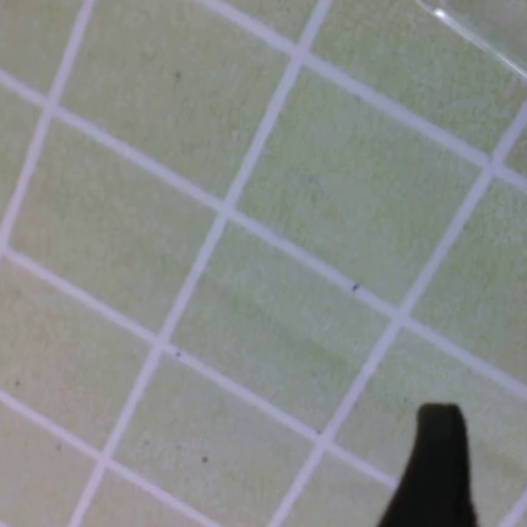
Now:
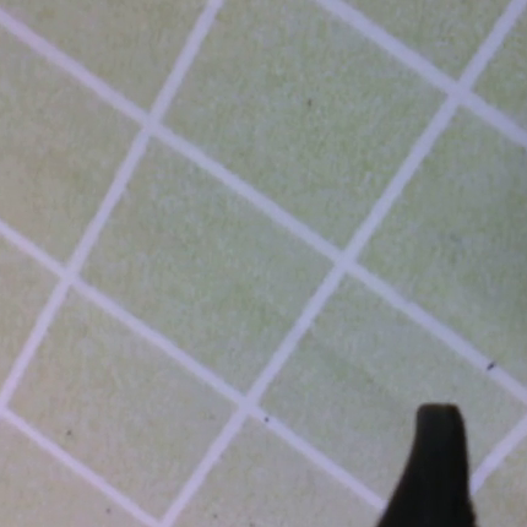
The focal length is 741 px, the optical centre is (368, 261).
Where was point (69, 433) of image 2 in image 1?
[17, 383]
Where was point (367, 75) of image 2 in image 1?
[222, 46]
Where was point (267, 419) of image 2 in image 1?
[179, 354]
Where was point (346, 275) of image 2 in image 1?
[228, 221]
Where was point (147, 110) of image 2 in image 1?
[46, 95]
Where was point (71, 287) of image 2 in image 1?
[3, 255]
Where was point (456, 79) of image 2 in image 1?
[296, 42]
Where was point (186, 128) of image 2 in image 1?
[80, 106]
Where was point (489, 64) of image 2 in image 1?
[320, 27]
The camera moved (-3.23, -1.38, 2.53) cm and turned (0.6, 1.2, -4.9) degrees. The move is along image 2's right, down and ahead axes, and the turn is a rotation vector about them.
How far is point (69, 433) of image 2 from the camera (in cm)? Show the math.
In image 1: (17, 383)
Lens distortion: small
Without the rotation = (17, 383) rotated by (-0.6, -1.2, 4.9) degrees = (-12, 361)
Shift in x = -12 - 69 = -81 px
Pixels from centre = -12 - 368 = -380 px
Depth = (focal length · move right - pixels from centre · move ahead) / shift = (741 · (-3.23) - (-380) · 2.53) / (-81) = (-2393.43 - (-961.4)) / (-81) = -1432.03 / (-81) = 17.7 cm
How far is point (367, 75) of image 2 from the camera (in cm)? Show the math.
In image 1: (222, 46)
Lens distortion: small
Without the rotation = (222, 46) rotated by (-0.6, -1.2, 4.9) degrees = (225, 41)
Shift in x = 225 - 367 = -142 px
Pixels from centre = 225 - 368 = -143 px
Depth = (focal length · move right - pixels from centre · move ahead) / shift = (741 · (-3.23) - (-143) · 2.53) / (-142) = (-2393.43 - (-361.79)) / (-142) = -2031.64 / (-142) = 14.3 cm
